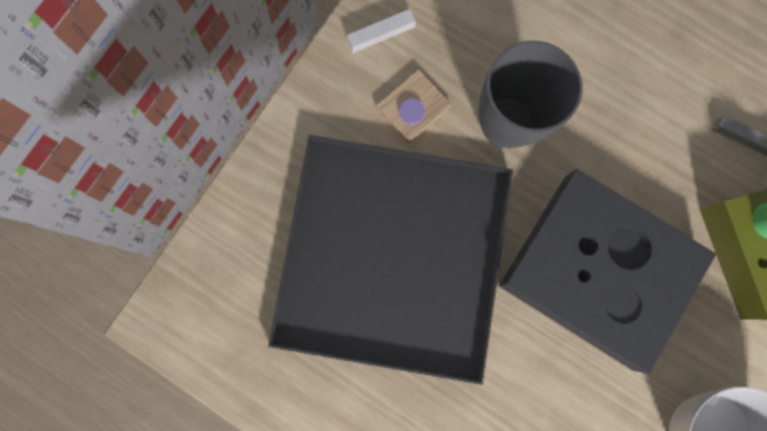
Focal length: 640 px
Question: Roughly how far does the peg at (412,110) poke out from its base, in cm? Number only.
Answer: 0.6

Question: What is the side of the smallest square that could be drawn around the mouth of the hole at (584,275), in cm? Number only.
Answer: 1.3

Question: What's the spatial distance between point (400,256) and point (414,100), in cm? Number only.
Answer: 16.3

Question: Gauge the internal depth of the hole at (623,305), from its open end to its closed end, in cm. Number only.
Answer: 0.4

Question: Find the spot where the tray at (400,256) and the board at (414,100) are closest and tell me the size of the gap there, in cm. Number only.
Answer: 1.3

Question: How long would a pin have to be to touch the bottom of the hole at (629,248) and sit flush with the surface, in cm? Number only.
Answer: 1.2

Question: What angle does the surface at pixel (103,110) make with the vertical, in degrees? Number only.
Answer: 0

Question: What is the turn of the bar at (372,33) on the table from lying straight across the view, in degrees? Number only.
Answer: 24

